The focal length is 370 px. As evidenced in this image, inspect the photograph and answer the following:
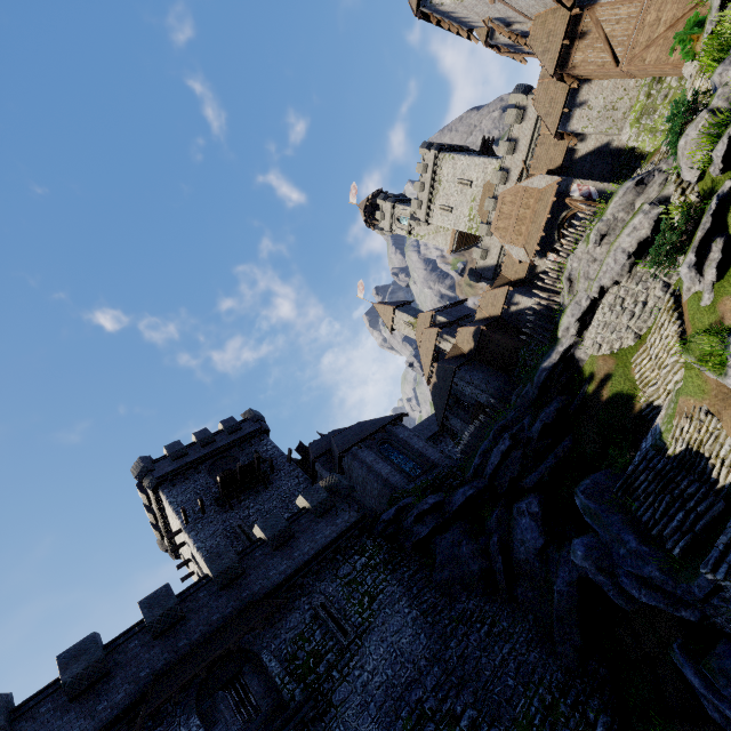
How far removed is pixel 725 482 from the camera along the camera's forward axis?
432 inches

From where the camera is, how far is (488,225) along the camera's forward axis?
151 ft

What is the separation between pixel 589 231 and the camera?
21156mm

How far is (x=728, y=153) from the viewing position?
435 inches

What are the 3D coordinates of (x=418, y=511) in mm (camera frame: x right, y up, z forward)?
(3049, -8361, 20984)

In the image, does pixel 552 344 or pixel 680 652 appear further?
pixel 552 344

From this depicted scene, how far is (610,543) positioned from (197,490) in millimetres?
27855

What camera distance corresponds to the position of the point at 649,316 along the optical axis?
60.9ft

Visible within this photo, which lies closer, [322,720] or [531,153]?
[322,720]

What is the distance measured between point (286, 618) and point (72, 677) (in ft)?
27.1

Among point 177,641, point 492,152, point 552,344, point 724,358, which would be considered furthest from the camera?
point 492,152

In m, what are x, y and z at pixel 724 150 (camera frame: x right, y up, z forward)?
(10.75, 6.44, 10.94)

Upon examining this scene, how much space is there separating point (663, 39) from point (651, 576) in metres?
25.6

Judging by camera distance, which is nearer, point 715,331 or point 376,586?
point 715,331

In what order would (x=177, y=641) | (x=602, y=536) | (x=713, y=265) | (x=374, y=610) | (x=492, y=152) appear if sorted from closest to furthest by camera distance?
1. (x=713, y=265)
2. (x=602, y=536)
3. (x=177, y=641)
4. (x=374, y=610)
5. (x=492, y=152)

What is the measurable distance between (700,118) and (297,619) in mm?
24902

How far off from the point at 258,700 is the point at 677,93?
123ft

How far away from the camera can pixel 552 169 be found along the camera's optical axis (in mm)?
27750

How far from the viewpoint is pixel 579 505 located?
52.5 feet

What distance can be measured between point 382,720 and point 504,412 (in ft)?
53.4

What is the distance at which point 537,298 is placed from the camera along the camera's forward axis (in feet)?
82.0

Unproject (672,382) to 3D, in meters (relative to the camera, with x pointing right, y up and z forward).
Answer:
(12.35, -0.67, 14.72)

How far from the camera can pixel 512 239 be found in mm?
30734
